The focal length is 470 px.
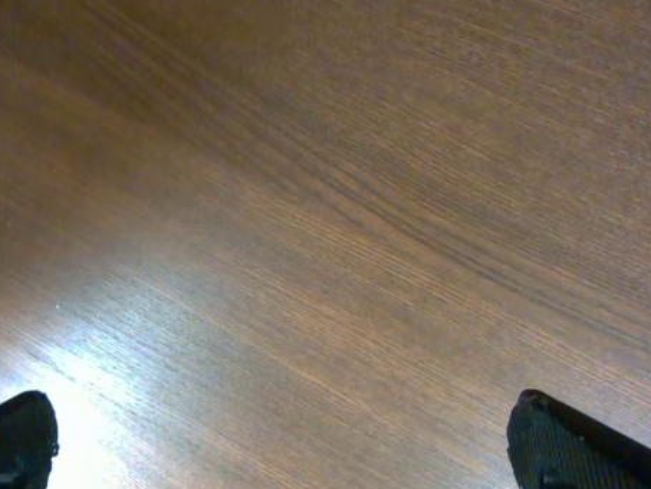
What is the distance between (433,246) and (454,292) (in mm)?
29

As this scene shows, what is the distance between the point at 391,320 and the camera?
0.284 meters

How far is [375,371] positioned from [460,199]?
0.377 ft

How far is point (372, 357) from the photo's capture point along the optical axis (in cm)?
28.9

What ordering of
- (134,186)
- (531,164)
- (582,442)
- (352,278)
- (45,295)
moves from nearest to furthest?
(582,442), (531,164), (352,278), (134,186), (45,295)

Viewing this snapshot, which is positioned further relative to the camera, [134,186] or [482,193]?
[134,186]

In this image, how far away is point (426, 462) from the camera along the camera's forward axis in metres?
0.290

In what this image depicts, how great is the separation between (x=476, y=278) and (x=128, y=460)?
27.9cm

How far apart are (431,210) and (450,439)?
13.8cm

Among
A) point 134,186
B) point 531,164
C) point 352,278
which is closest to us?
point 531,164

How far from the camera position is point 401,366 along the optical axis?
0.286m

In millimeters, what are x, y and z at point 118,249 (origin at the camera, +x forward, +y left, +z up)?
(315, 145, -4)

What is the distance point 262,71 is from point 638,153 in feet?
0.687

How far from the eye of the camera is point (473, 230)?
0.885 ft

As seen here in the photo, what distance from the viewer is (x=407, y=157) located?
0.272 metres

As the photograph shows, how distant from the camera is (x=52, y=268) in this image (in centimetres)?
32.8

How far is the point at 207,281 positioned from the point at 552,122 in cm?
22.2

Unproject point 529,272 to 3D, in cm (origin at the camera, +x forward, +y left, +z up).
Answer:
(26.7, -11.2, -1.6)

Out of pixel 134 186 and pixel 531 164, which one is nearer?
pixel 531 164

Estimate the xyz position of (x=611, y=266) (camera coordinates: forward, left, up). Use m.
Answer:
(0.258, -0.151, -0.012)

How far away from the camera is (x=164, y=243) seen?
0.308 m

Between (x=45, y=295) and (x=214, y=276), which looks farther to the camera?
(x=45, y=295)

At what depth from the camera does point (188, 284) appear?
30.8cm
